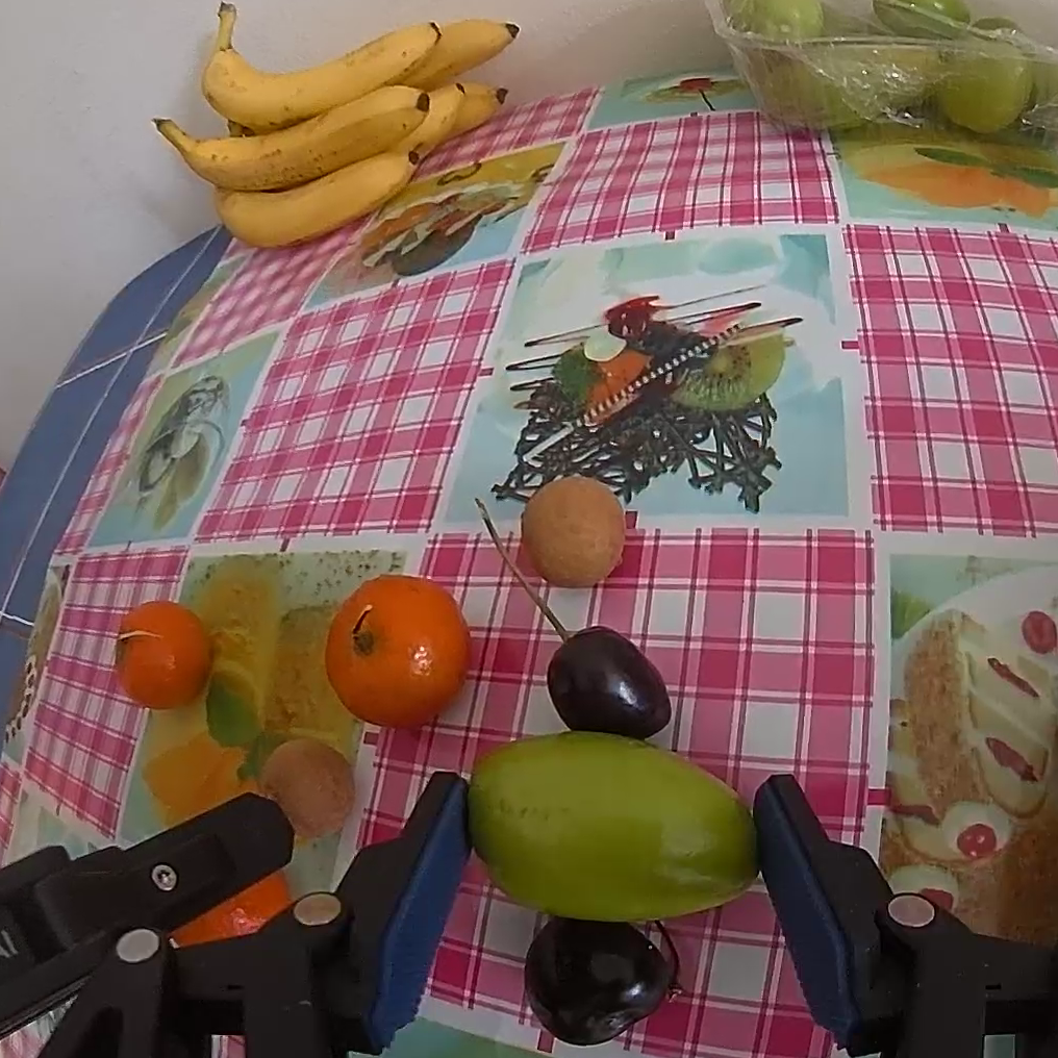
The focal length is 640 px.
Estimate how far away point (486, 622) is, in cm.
16.8
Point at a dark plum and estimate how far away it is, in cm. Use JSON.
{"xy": [592, 976], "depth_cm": 10.7}
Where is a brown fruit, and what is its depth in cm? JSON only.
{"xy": [574, 520], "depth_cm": 14.6}
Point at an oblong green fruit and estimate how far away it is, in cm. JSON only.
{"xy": [580, 826], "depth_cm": 10.7}
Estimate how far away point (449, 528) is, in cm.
18.4
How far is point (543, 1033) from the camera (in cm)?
12.3
